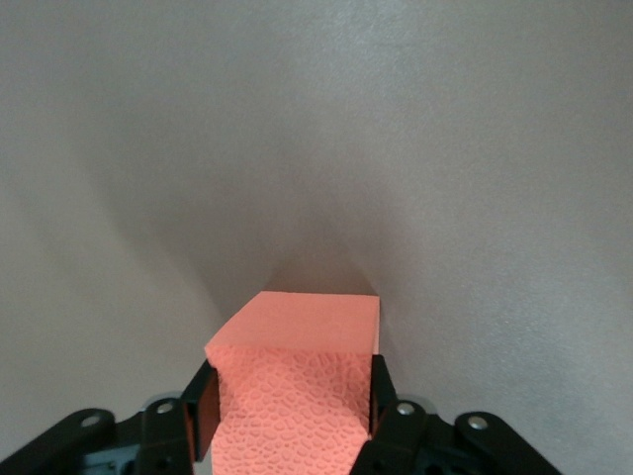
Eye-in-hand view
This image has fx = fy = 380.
what depth is the point at (54,265) at
Its depth is about 8.6in.
what depth is the point at (496,81) at
Its depth is about 6.3in.
what depth is the point at (560,408) at
Its depth is about 6.9in.
what depth is the point at (477,444) at
Its depth is about 3.8in.
